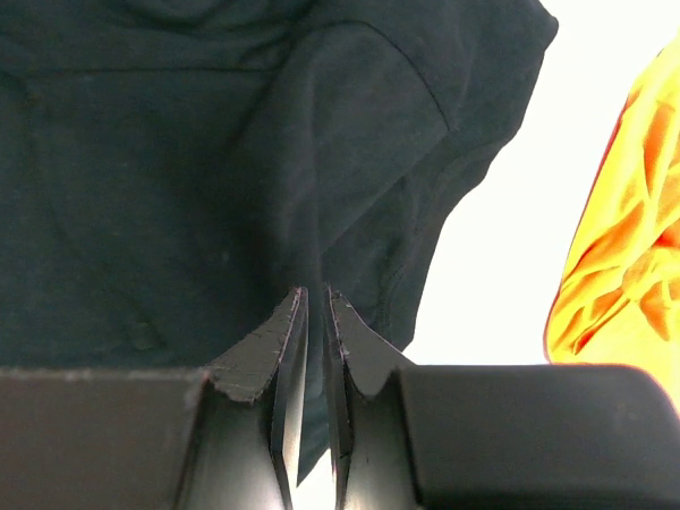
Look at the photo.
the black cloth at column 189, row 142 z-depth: 18.1 cm.
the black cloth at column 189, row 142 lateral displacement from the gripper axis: 5.1 cm left.
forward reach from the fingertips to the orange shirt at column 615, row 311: 11.1 cm.
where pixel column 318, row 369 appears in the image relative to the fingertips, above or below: Below.
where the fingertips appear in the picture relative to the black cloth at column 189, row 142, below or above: Below.
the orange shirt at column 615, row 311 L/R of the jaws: Right.
